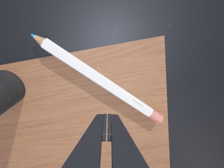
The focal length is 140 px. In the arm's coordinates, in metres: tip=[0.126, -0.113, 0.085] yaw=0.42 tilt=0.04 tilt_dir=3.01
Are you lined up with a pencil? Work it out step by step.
Pencil: at (97, 78)
Going straight down, the gripper lands at: (109, 91)
Gap right in the picture ~ -0.011 m
Gap up in the picture ~ 0.017 m
Picture right, in the arm's axes = (cos(yaw), sin(yaw)) = (cos(0.42), sin(0.42)) = (0.913, 0.408)
Picture up, in the arm's axes = (-sin(yaw), cos(yaw)) = (-0.408, 0.913)
Move = gap right * picture right + gap up * picture up = -0.011 * (0.913, 0.408) + 0.017 * (-0.408, 0.913) = (-0.017, 0.011) m
Goal = tip + move = (0.126, -0.113) + (-0.017, 0.011) = (0.109, -0.102) m
Distance to move = sqrt((-0.017)**2 + 0.011**2) = 0.02025 m
Lined up (within 0.02 m)? 0.02025 >= 0.02, so no
